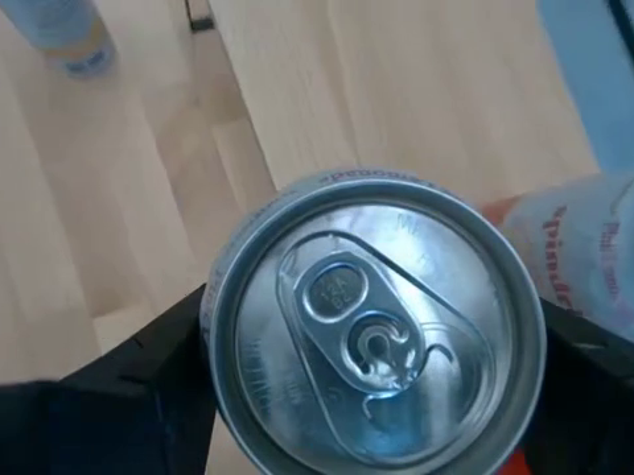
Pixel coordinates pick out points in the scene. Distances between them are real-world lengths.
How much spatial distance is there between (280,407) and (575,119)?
27.5 cm

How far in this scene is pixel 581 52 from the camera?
4.663ft

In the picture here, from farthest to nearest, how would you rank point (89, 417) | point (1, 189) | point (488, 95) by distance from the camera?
point (1, 189) → point (488, 95) → point (89, 417)

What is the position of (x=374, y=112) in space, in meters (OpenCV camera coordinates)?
(0.032, -0.071, 0.243)

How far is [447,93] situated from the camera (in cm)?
25.2

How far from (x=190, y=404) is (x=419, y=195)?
5.6cm

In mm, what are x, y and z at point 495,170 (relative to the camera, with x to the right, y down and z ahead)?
(105, -39, 253)

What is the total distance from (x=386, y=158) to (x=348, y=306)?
0.18 m

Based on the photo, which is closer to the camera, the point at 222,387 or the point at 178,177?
the point at 222,387

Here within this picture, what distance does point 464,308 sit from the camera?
0.249 feet

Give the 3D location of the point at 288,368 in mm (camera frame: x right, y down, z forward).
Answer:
(-5, 22, 73)

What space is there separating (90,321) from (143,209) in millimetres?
99

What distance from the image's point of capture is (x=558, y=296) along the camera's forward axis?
5.91 inches

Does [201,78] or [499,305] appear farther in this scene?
[201,78]

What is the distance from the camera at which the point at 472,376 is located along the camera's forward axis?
2.92 inches

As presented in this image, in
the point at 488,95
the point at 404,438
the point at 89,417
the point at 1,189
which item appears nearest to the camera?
the point at 89,417

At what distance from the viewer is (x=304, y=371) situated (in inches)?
2.87

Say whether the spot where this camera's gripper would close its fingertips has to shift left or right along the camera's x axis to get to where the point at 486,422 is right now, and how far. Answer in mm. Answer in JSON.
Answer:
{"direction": "right", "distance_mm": 20}

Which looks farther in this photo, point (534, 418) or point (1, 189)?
point (1, 189)

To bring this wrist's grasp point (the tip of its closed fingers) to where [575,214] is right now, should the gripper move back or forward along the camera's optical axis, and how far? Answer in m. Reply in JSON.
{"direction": "forward", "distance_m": 0.038}

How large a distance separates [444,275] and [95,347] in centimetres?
34.0

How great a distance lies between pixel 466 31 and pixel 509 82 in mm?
40

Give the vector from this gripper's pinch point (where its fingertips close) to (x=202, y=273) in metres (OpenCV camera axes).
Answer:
(-0.105, 0.013, 0.250)

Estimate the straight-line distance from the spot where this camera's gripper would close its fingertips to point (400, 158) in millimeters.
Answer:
153

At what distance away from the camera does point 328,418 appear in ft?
0.23

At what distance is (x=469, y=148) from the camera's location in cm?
25.2

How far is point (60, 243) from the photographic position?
13.50 inches
